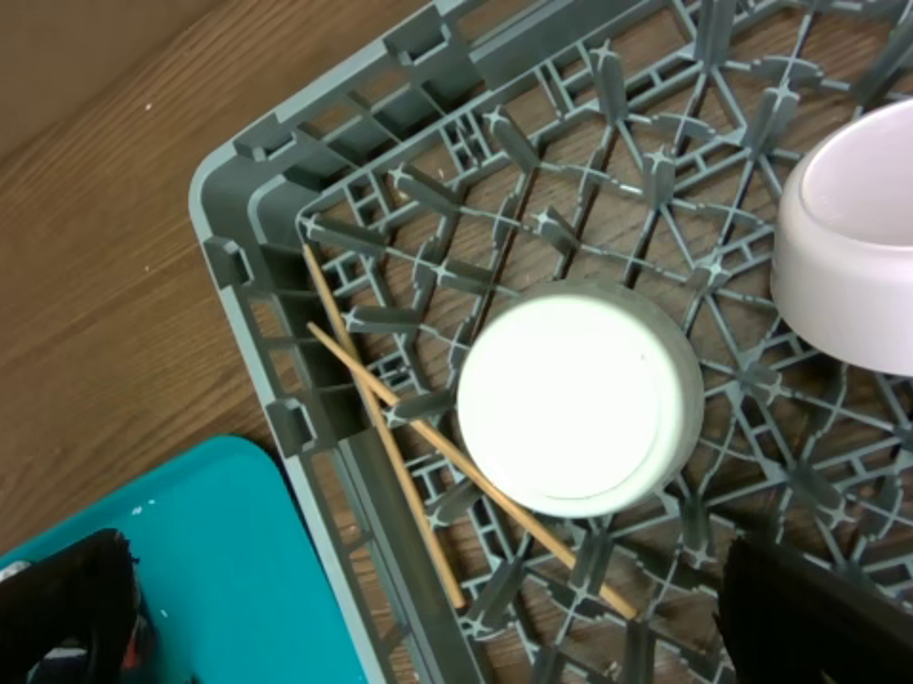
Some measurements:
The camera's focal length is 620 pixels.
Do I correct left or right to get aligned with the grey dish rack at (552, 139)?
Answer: Right for the grey dish rack.
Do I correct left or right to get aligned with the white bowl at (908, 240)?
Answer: Right for the white bowl at (908, 240).
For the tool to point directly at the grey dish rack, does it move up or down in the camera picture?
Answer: Needs to go up.
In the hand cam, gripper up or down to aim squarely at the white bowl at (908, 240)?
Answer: Up from the camera's view.
